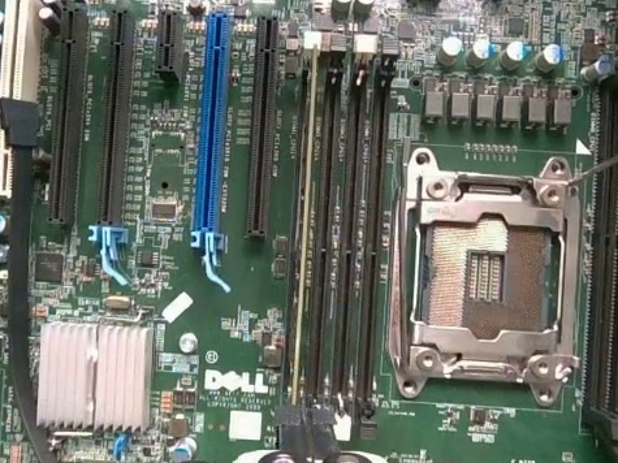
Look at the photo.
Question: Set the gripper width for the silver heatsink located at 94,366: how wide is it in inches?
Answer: 1.8 inches

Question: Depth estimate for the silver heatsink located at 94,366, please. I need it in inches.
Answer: 8.2 inches

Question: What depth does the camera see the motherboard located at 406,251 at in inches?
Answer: 8.3 inches

